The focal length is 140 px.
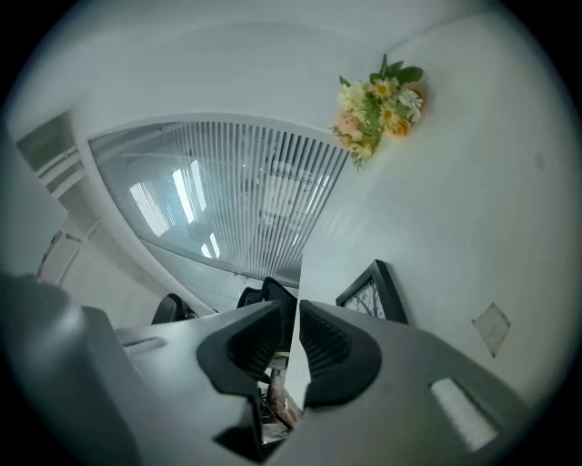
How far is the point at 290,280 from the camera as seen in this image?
113.5cm

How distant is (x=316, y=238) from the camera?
1.899 feet

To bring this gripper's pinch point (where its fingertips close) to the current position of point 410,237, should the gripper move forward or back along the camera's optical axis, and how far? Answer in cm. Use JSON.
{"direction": "forward", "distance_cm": 2.4}

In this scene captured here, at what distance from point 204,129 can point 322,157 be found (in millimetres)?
449

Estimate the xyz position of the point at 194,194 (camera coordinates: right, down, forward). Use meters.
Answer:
(-0.489, -0.189, 0.606)

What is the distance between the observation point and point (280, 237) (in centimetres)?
75.0

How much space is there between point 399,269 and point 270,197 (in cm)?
52.9

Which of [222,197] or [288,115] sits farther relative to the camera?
[222,197]

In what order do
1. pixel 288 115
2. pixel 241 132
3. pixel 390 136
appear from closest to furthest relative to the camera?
1. pixel 390 136
2. pixel 288 115
3. pixel 241 132

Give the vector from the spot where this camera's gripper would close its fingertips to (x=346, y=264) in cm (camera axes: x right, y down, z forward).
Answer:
(12.6, 1.6, 16.4)

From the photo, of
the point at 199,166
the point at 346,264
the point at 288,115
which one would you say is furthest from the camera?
the point at 199,166

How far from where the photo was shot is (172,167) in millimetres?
503

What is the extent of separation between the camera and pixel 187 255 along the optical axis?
3.601ft

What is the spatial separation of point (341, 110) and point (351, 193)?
19.0 centimetres

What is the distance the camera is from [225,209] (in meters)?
0.657

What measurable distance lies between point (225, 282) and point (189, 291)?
1667mm

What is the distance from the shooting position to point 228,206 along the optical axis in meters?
0.639

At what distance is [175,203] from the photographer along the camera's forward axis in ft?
2.172

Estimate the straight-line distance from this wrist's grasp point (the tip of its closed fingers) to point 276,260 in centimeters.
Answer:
84.1

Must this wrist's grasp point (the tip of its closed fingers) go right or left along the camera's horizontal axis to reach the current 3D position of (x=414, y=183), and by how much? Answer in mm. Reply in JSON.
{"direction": "right", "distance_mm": 161}

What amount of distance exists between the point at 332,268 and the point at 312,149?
1.238ft

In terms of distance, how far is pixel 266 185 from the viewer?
537 millimetres

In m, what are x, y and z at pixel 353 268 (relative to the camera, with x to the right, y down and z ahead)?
(0.121, 0.070, 0.244)

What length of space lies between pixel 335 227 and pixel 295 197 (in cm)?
24.5

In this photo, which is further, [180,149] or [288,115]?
[180,149]

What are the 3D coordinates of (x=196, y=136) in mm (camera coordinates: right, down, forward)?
(-362, -371, 410)

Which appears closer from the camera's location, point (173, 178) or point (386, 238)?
point (386, 238)
